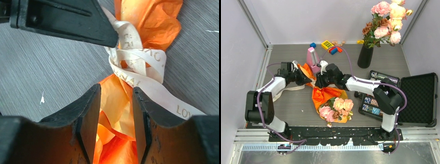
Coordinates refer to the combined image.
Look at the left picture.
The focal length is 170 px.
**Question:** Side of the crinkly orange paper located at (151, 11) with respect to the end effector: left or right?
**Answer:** right

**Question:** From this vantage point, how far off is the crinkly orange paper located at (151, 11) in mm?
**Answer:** 177

